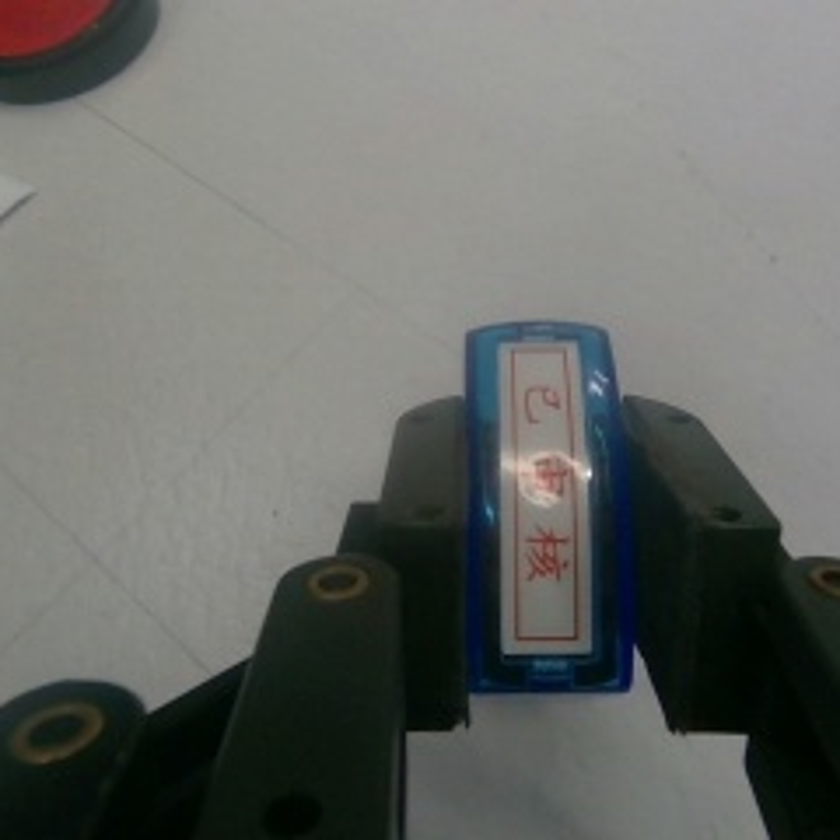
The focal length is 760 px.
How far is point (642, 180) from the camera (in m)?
0.209
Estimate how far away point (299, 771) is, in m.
0.050
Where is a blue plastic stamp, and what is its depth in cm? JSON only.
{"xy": [551, 551], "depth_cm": 8.7}
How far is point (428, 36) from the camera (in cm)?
23.9
